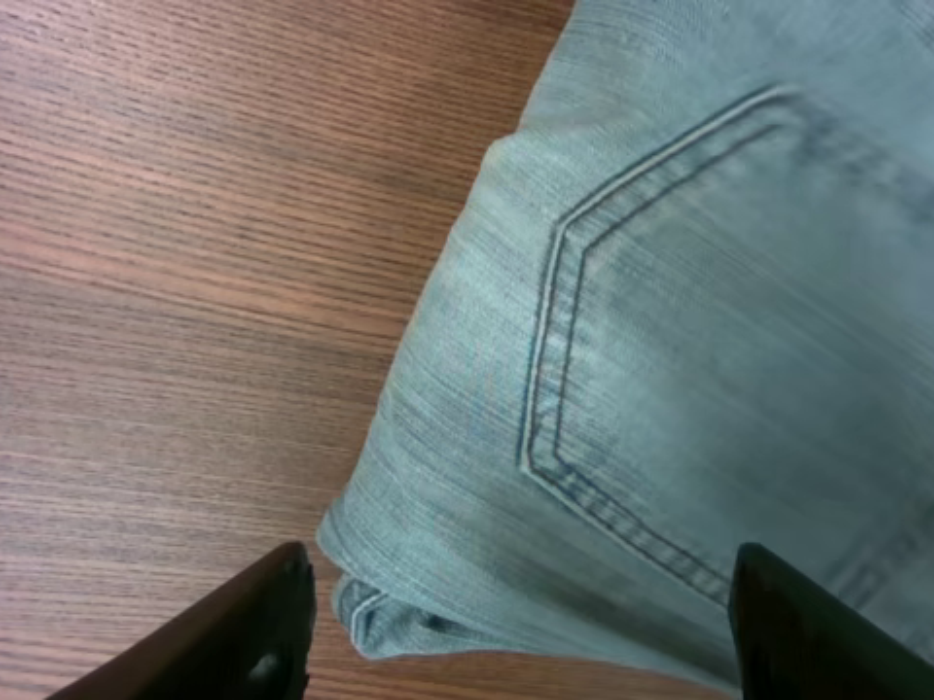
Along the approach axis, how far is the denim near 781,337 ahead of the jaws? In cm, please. It's 12.0 centimetres.
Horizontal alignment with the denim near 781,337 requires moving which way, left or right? Right, I think.
